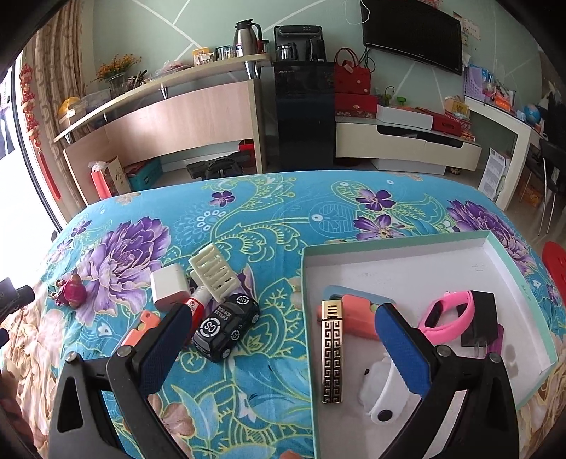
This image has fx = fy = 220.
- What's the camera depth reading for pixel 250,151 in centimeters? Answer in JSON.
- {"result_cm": 133.7}
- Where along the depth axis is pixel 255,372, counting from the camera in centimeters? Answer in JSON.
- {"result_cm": 15.9}
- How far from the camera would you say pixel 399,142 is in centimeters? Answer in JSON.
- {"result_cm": 113.7}
